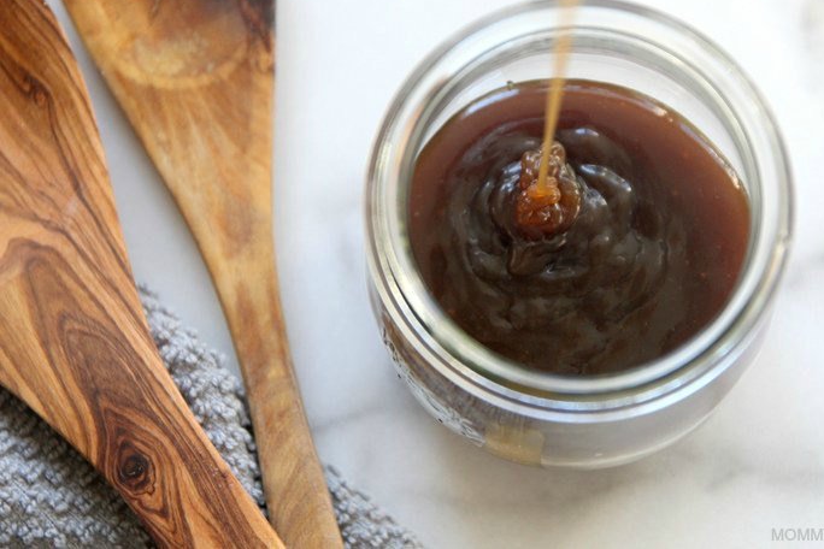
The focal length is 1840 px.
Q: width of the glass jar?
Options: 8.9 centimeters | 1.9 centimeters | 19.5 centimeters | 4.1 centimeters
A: 8.9 centimeters
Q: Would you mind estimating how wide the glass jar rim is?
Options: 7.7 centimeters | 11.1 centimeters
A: 7.7 centimeters
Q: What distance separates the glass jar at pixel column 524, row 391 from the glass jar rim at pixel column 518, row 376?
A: 0.5 centimeters
